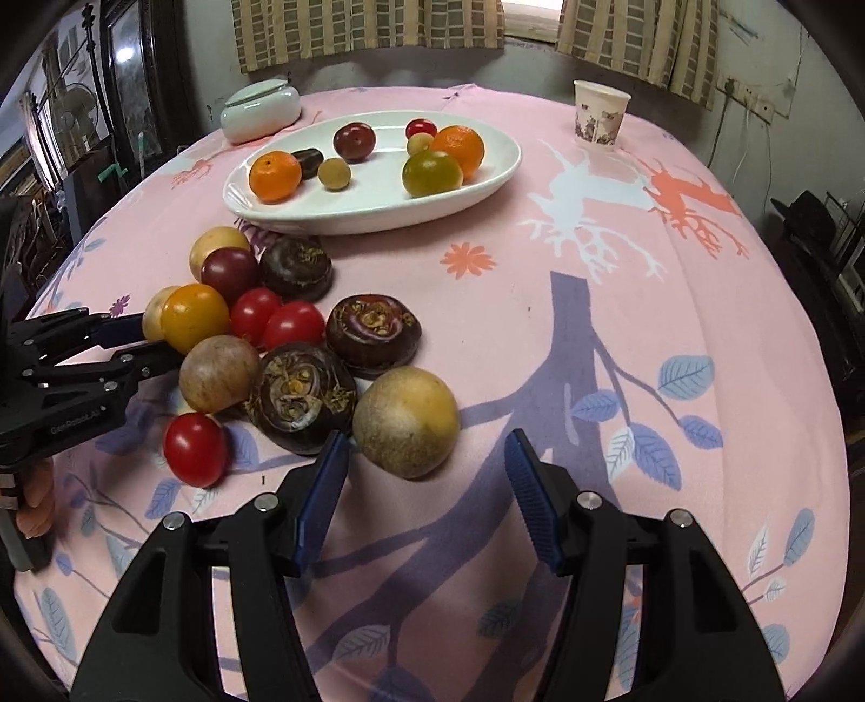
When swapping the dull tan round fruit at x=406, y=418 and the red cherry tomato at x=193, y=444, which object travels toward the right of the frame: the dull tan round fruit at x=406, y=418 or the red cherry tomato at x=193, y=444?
the red cherry tomato

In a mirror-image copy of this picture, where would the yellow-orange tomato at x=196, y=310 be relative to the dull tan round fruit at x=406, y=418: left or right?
right

